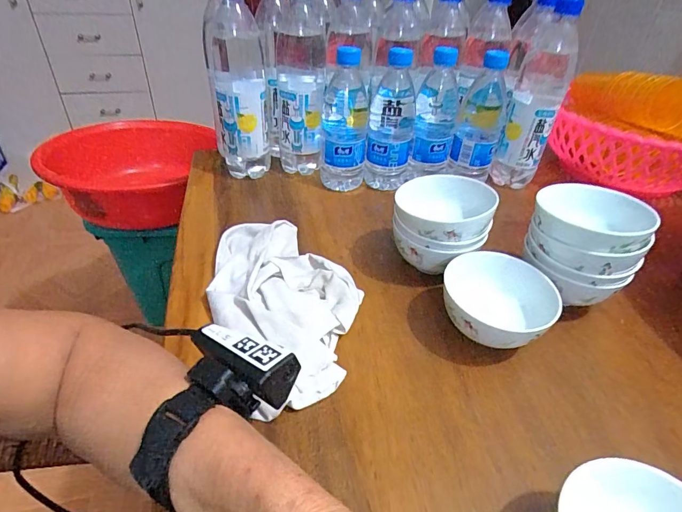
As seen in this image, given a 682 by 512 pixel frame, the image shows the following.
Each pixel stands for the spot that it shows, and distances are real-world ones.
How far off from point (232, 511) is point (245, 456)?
0.082ft

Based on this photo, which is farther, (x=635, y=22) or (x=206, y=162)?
(x=635, y=22)

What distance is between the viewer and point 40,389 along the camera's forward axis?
24.8 centimetres

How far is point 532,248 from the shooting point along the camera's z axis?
40.1cm

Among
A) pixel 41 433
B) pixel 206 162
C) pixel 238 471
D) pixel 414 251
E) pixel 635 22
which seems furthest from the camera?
pixel 635 22

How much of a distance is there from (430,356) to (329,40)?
0.43 meters

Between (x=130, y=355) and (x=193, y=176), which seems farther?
(x=193, y=176)

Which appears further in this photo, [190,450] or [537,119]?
[537,119]

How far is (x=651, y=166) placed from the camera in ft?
1.81

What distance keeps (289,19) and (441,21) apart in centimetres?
21.4

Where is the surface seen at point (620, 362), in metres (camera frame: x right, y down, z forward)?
(0.249, 0.095, 0.369)

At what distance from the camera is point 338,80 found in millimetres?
533

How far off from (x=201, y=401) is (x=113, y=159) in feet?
2.68

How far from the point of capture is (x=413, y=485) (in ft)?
0.91

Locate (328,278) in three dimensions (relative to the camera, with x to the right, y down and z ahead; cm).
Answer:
(-1.2, 2.2, 40.8)

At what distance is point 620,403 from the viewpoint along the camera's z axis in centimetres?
33.7

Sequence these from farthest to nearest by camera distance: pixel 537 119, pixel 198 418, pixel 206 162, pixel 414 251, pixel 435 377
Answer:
pixel 206 162
pixel 537 119
pixel 414 251
pixel 435 377
pixel 198 418

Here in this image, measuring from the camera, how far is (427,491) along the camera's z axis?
276 millimetres

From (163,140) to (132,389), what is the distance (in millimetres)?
811

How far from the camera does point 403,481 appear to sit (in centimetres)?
28.0

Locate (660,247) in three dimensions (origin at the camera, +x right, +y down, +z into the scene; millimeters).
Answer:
(410, -11, 532)

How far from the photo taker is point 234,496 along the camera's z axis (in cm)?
19.7

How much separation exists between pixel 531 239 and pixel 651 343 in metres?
0.15
